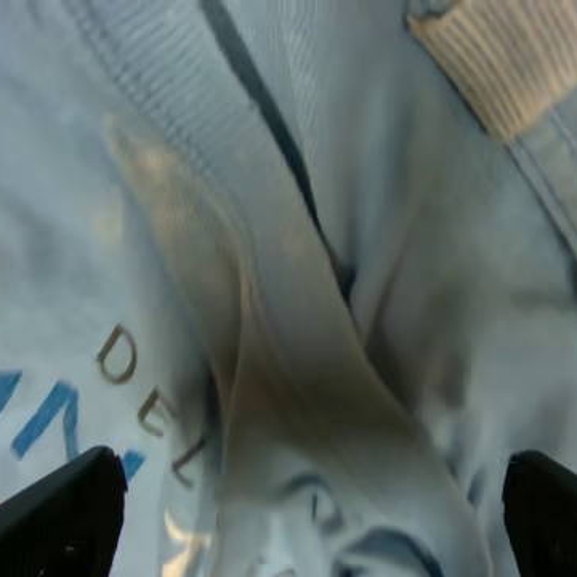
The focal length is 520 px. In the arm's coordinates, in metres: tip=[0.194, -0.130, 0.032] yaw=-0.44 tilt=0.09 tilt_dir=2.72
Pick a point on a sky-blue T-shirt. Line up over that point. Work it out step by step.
Sky-blue T-shirt: at (334, 289)
Spot straight below the gripper: (324, 379)
Gap right in the image ≈ 0.002 m
Gap up in the image ≈ 0.022 m
Image right, in the arm's axes = (cos(yaw), sin(yaw)) = (cos(-0.44), sin(-0.44)) = (0.905, -0.426)
Image up, in the arm's axes = (-sin(yaw), cos(yaw)) = (0.426, 0.905)
Move = gap right × image right + gap up × image up = 0.002 × (0.905, -0.426) + 0.022 × (0.426, 0.905) = (0.011, 0.019) m
Goal = tip + move = (0.194, -0.130) + (0.011, 0.019) = (0.205, -0.111) m
Length of the move = √(0.011² + 0.019²) = 0.022 m
Already lined up (within 0.02 m)? 0.022 ≥ 0.02, so no
